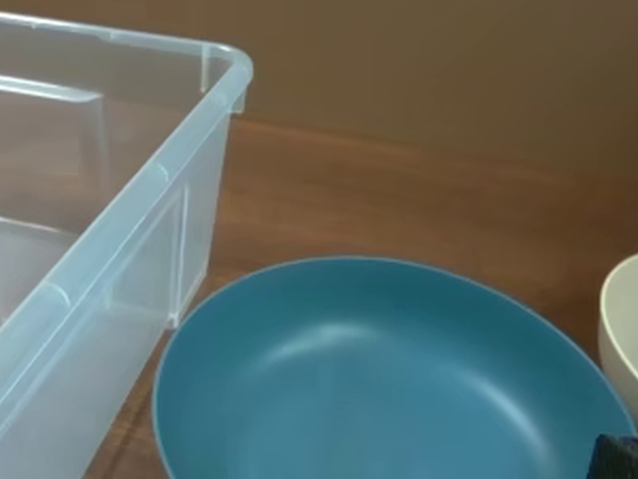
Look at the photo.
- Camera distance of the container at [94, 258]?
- ~20.3 centimetres
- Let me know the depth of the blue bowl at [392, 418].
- ~34.3 centimetres
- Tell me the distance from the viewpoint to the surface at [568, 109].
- ~58.4 centimetres
